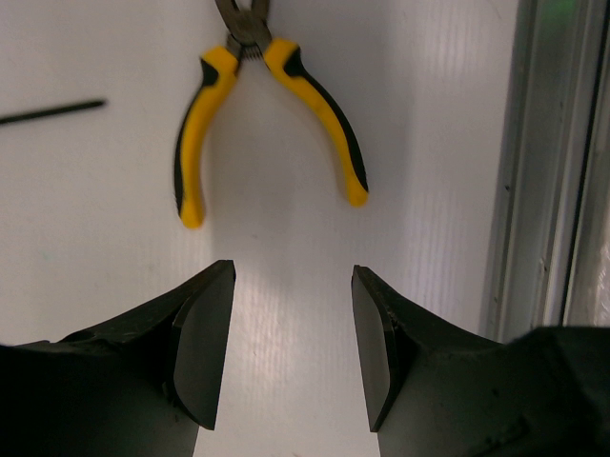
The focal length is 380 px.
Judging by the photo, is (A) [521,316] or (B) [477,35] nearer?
(B) [477,35]

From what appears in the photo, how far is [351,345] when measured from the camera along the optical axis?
225mm

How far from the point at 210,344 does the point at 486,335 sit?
182 millimetres

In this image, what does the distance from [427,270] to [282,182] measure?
0.323 feet

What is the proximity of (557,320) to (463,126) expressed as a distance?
0.139 m

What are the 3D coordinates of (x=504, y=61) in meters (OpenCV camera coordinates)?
(0.107, -0.092, 0.199)

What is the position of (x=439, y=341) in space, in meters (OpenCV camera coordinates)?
(0.026, 0.021, 0.072)

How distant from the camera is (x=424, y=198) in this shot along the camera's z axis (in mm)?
211

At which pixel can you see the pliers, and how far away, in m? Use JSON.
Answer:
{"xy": [315, 100], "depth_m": 0.183}

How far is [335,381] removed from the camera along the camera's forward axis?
229mm

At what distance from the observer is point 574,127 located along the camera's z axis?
21.0cm

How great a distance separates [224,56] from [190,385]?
147mm

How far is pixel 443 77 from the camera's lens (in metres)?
0.199

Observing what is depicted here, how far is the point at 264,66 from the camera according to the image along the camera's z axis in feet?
0.638

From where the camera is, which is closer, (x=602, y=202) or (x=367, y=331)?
(x=367, y=331)

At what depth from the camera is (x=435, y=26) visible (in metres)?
0.194

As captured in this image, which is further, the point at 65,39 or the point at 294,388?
the point at 294,388

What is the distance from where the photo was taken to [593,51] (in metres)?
0.208
